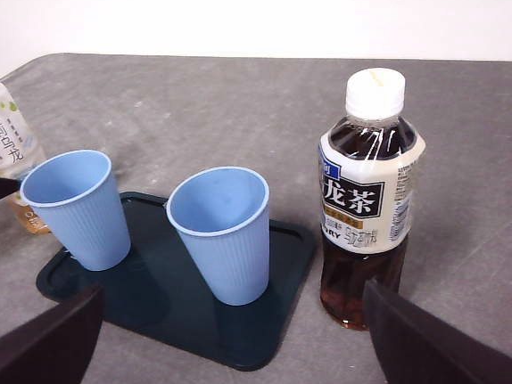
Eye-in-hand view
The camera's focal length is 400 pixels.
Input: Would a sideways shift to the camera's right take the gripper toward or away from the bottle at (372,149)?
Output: Toward
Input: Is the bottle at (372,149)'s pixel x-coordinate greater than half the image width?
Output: Yes
